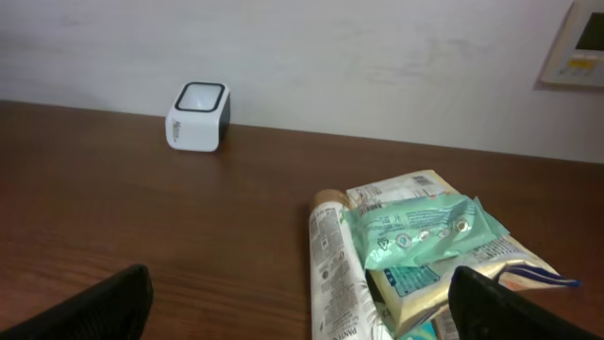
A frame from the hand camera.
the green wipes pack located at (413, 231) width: 59 millimeters.
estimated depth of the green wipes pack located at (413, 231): 259 millimeters.
